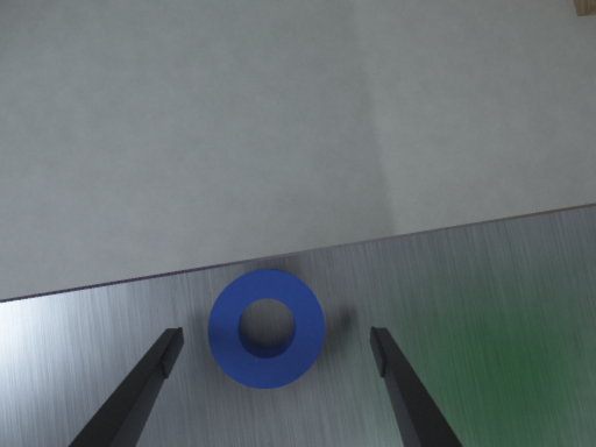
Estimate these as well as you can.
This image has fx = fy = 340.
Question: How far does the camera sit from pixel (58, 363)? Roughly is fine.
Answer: 19 cm

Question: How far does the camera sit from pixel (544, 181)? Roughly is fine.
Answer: 115 cm

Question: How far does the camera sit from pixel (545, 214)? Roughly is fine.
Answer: 23 cm

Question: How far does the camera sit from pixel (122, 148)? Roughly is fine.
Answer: 105 cm

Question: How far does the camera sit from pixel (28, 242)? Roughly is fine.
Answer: 100 cm

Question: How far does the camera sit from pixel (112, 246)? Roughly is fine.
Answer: 102 cm

